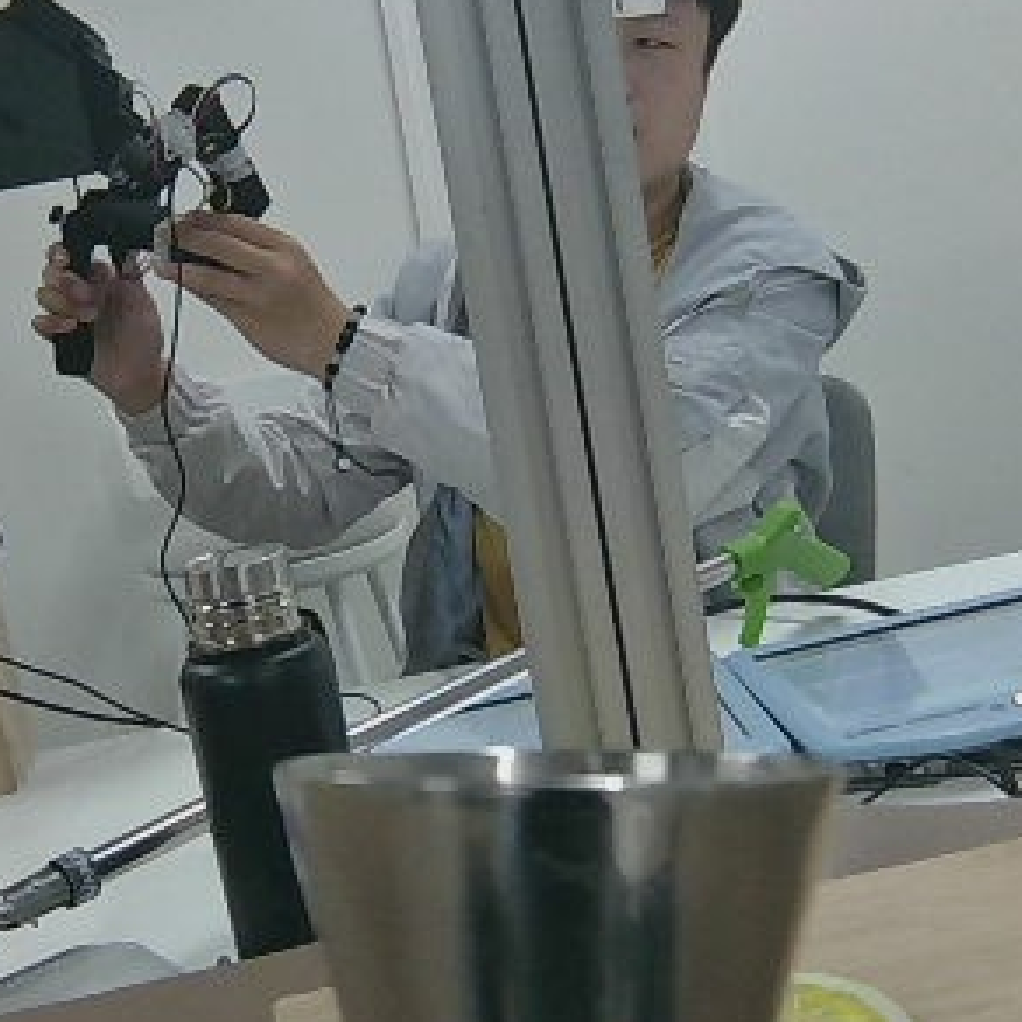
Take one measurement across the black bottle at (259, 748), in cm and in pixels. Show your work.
Real span: about 6.7 cm
Endpoints: (196, 762), (343, 730)
Span in the image = sqrt((343 - 196)^2 + (762 - 730)^2) = 150 px
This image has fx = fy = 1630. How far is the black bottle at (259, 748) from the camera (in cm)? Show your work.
Depth = focal length * real span / span in the image = 1630 * 6.7 / 150 = 72.8 cm
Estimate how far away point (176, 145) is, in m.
1.167
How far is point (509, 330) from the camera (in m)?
0.546
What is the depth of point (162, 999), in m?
0.584
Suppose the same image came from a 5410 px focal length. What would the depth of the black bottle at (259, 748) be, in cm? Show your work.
Depth = focal length * real span / span in the image = 5410 * 6.7 / 150 = 241.6 cm
